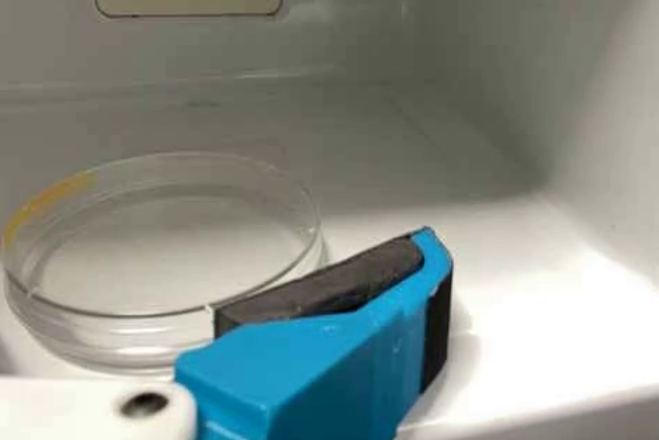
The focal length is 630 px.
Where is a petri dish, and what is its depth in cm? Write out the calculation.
Position in the image: (121, 256)
Opposite edges: (31, 332), (268, 166)
Span in pixels = √((268 − 31)² + (332 − 166)²) = 289 px
Real span ≈ 10.6 cm
Depth = focal length × real span / span in pixels = 630 × 10.6 / 289 = 23.1 cm
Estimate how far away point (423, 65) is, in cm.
39.4
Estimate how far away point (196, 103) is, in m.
0.37
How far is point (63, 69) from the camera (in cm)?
36.6
